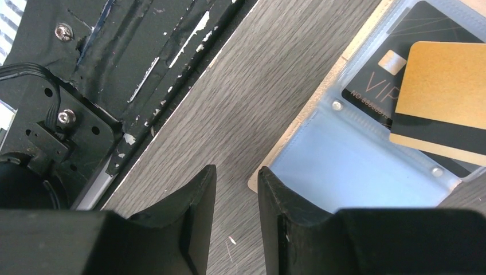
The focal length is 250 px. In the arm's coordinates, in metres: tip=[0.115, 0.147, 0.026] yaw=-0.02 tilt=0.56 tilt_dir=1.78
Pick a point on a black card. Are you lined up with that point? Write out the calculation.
Black card: at (372, 91)
Spot straight below the gripper: (240, 156)
Error right in the image ≈ 0.073 m
Error up in the image ≈ 0.048 m
Image right, in the arm's axes = (cos(yaw), sin(yaw)) = (cos(-0.02), sin(-0.02)) = (1.000, -0.020)
Image up, in the arm's axes = (-sin(yaw), cos(yaw)) = (0.020, 1.000)
Move = error right · image right + error up · image up = 0.073 · (1.000, -0.020) + 0.048 · (0.020, 1.000) = (0.074, 0.047) m
New position = tip + move = (0.115, 0.147) + (0.074, 0.047) = (0.189, 0.194) m
Length of the move = √(0.074² + 0.047²) = 0.088 m
Lined up (within 0.02 m)? 0.088 ≥ 0.02, so no
